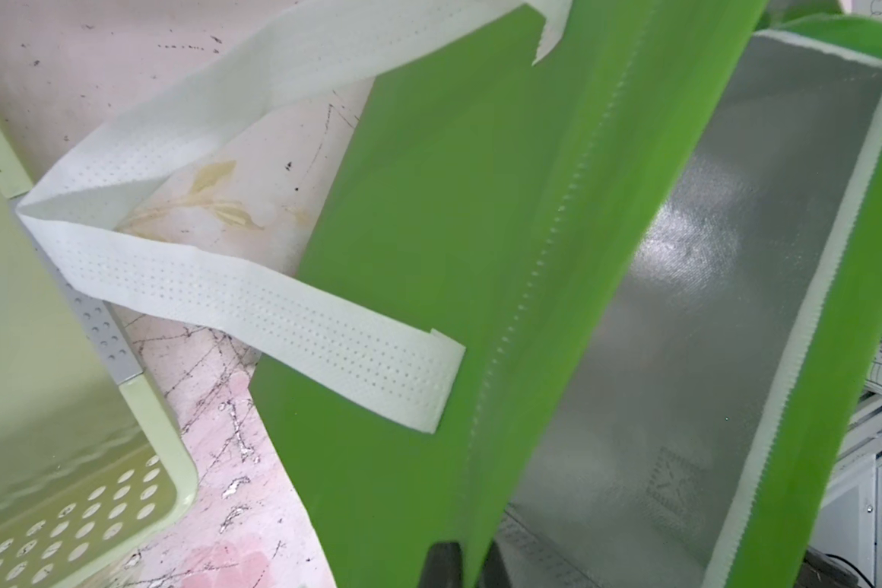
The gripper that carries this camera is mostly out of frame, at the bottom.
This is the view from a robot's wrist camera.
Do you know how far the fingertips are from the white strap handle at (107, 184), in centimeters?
13 cm.

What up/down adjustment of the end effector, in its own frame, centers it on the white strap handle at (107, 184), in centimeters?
5 cm up.

